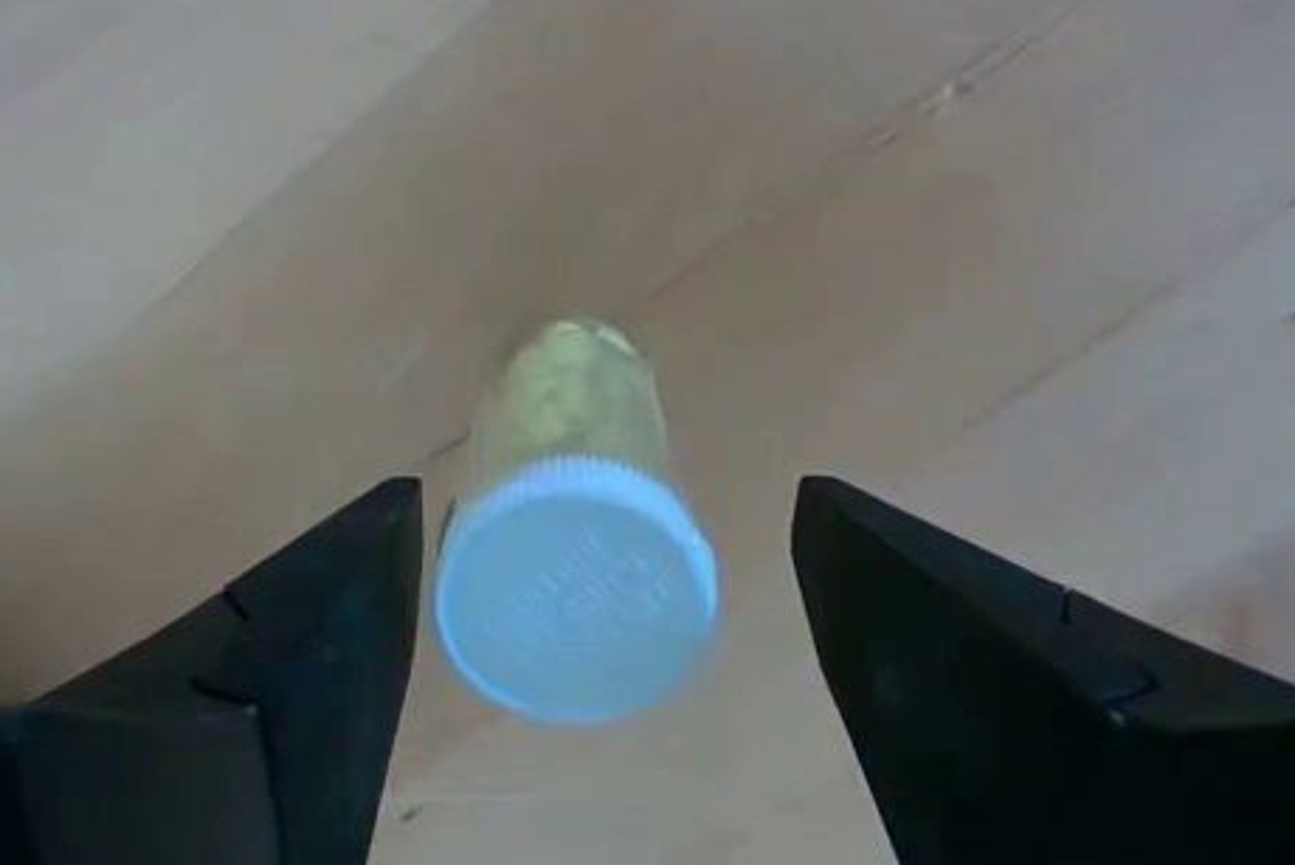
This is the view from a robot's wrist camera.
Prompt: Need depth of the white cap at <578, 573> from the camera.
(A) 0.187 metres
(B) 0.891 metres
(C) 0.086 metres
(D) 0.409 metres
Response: (C) 0.086 metres

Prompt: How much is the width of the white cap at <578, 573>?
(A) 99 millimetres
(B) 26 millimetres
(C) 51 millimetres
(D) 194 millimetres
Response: (B) 26 millimetres

